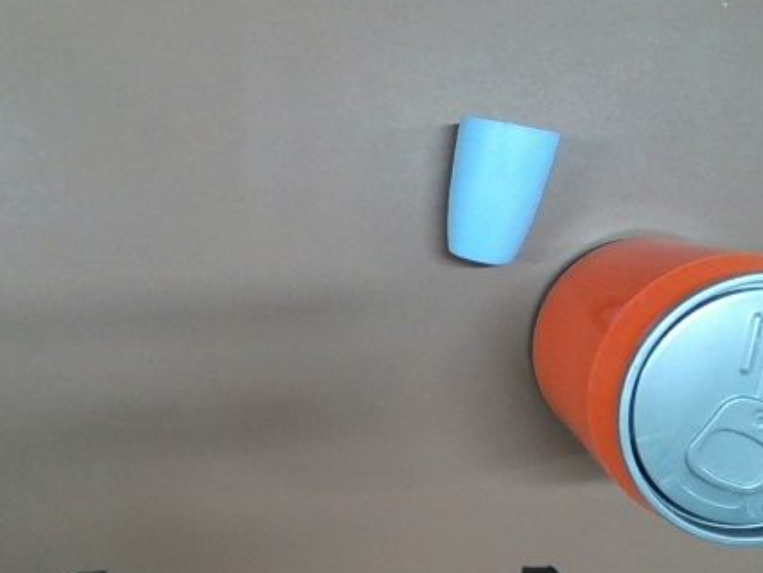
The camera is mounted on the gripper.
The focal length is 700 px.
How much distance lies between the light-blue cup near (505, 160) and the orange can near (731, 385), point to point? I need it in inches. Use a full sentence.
Going straight from the light-blue cup near (505, 160) to the orange can near (731, 385) covers 8.9 in.
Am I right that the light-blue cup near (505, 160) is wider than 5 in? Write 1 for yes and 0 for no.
0
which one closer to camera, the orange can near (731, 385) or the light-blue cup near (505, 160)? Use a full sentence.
Of the orange can near (731, 385) and the light-blue cup near (505, 160), the lower depth value goes to the orange can.
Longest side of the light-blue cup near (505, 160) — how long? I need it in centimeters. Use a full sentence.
The estimate for the length of the light-blue cup near (505, 160) is 11.2 cm.
